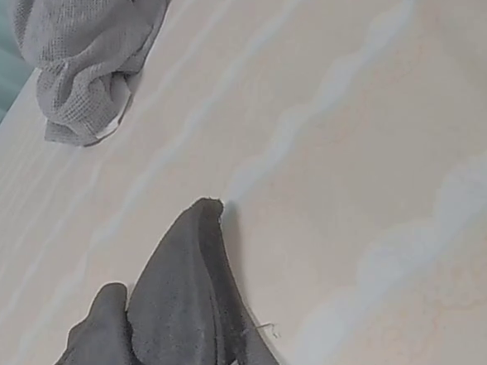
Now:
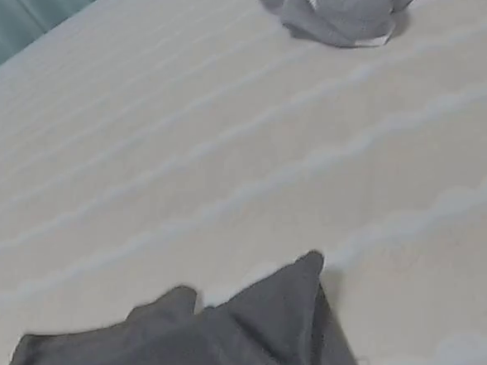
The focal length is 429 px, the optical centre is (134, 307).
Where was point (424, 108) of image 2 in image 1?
[125, 202]
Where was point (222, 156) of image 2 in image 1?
[21, 304]
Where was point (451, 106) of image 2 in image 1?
[142, 190]
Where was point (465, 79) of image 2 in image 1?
[159, 144]
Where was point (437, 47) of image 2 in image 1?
[149, 108]
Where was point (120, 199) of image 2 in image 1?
out of view
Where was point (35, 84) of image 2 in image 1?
out of view
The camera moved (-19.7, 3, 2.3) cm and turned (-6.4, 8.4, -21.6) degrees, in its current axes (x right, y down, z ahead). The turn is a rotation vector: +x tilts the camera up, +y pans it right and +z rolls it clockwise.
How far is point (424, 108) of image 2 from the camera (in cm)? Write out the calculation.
Same point in image 1: (125, 202)
Lens distortion: too large to triangulate
Depth by eye ≈ 22.6 cm
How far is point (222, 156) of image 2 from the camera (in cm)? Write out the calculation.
Same point in image 1: (21, 304)
Lens distortion: too large to triangulate
Depth by eye ≈ 31.2 cm
